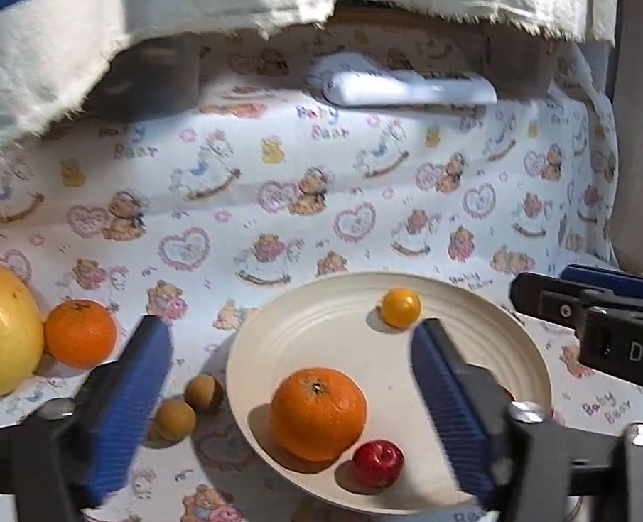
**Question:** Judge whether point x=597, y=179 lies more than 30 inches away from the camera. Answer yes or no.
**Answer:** No

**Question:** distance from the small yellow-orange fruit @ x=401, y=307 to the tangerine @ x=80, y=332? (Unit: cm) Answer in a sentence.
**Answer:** Measured point to point, the small yellow-orange fruit @ x=401, y=307 and the tangerine @ x=80, y=332 are 21.4 centimetres apart.

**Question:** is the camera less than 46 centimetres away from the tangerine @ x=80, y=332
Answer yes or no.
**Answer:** Yes

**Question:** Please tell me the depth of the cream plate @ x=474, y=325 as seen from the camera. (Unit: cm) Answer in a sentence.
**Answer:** In this image, the depth of the cream plate @ x=474, y=325 is roughly 30.4 centimetres.

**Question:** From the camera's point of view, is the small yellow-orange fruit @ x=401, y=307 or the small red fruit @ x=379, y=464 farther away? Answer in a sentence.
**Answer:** Of the small red fruit @ x=379, y=464 and the small yellow-orange fruit @ x=401, y=307, the more remote from the camera is the small yellow-orange fruit.

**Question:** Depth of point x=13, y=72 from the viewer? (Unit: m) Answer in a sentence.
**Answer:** The z-distance from the camera to point x=13, y=72 is 0.115 metres.

